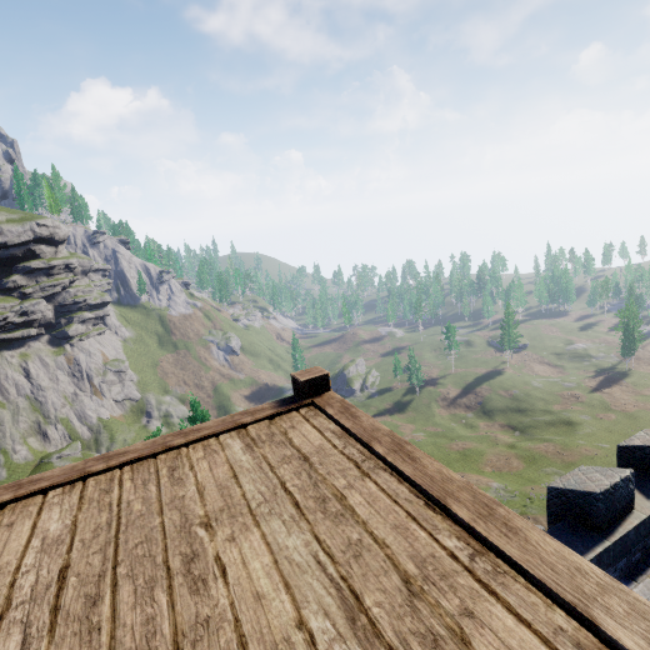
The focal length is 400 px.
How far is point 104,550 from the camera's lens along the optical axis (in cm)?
236

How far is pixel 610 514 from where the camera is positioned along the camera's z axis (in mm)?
8708

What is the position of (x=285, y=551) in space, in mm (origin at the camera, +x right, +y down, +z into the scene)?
(-200, 1174, 2141)

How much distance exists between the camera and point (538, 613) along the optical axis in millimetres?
1630

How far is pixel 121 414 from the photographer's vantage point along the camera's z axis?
7737 cm

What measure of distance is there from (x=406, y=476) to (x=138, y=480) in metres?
1.95

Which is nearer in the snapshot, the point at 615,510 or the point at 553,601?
the point at 553,601

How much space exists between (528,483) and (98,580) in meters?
59.1

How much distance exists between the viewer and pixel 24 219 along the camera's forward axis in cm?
7105

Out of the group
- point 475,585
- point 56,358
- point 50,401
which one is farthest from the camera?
point 56,358

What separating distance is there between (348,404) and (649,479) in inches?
417

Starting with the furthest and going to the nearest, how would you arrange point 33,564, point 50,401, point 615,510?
point 50,401 → point 615,510 → point 33,564

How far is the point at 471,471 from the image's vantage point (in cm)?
5589

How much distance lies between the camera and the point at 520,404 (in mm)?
76714

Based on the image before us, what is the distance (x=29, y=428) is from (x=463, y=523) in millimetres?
81063

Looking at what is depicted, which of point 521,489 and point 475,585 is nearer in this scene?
point 475,585

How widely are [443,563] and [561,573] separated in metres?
0.50

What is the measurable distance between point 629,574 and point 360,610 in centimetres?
1043

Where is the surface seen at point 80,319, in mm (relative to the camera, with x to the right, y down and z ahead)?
(-47508, -1217, 79325)

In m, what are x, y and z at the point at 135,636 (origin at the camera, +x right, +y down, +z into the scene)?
(-0.81, 1.34, 1.81)

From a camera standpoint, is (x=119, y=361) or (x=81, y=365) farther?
(x=119, y=361)

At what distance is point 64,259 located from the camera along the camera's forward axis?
3020 inches

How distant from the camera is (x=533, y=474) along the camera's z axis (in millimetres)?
53793
